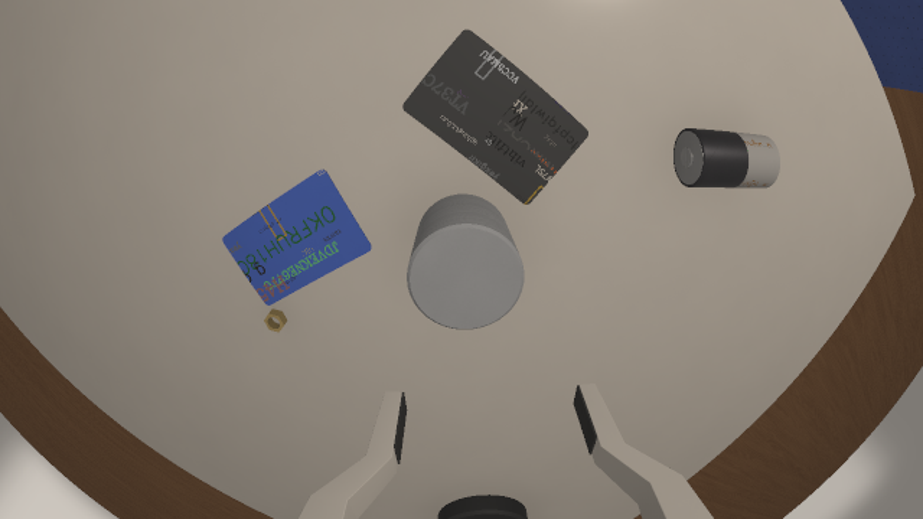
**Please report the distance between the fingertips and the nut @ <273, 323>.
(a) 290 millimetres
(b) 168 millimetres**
b

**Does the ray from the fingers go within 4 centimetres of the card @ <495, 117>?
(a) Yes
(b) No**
b

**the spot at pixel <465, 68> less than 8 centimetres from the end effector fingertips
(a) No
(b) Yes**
a

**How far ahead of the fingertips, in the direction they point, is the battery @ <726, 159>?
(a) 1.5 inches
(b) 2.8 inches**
b

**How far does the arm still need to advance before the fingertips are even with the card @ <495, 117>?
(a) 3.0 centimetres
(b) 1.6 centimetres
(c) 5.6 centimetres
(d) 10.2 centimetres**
d

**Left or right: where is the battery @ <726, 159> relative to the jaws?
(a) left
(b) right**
b

